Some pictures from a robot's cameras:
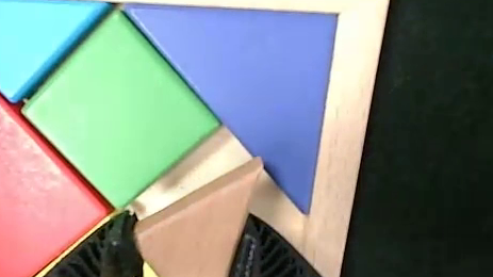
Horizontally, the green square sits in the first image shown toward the left.
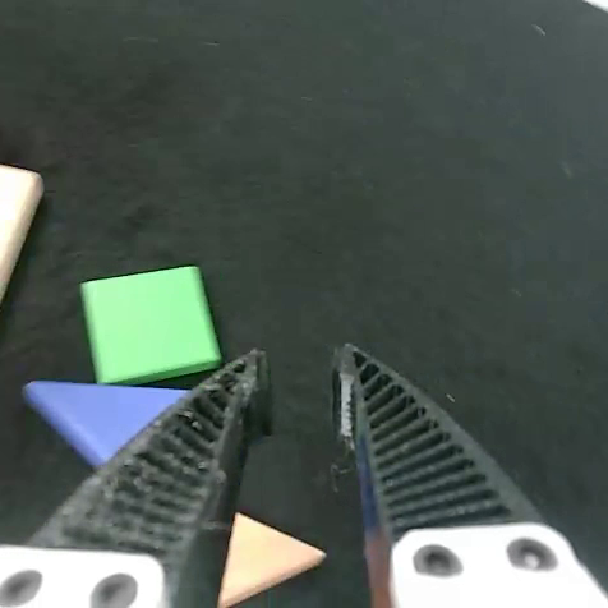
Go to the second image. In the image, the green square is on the left.
